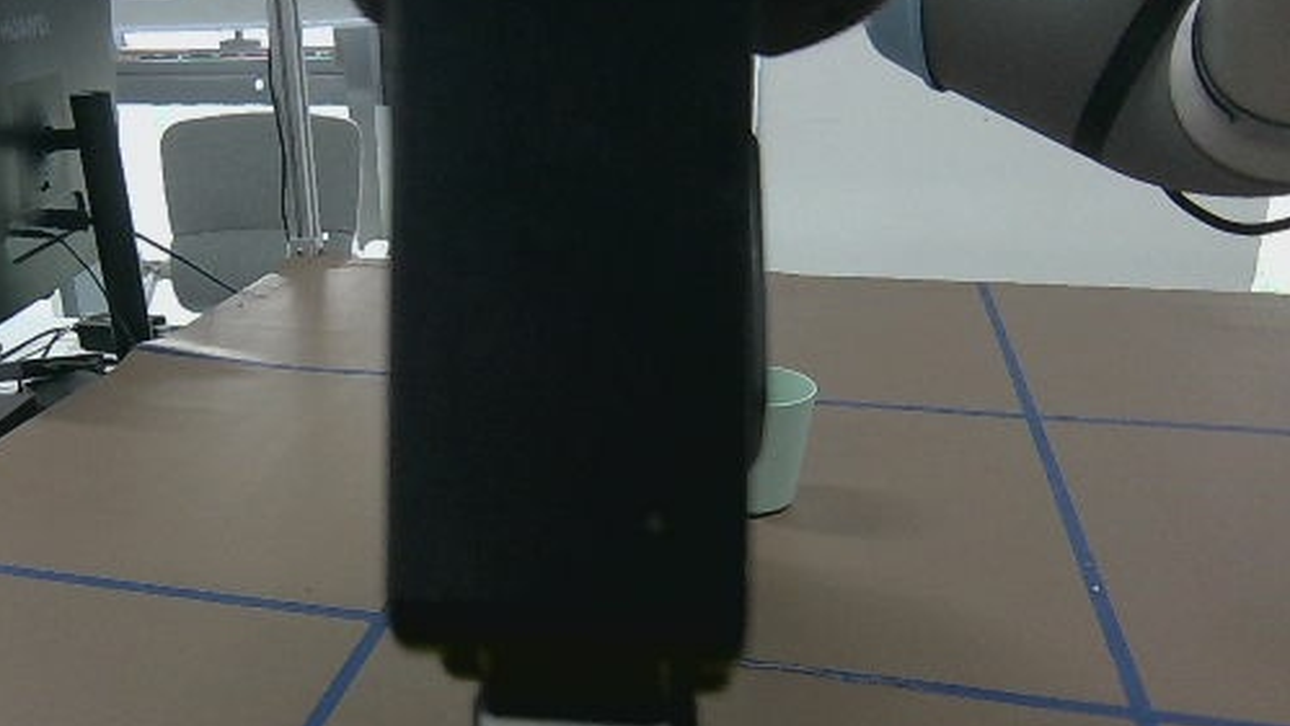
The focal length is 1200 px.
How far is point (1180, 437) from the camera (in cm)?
91.0
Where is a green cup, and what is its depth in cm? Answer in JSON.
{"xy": [792, 391], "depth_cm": 80.5}
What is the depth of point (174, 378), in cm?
108.6
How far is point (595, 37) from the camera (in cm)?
11.9
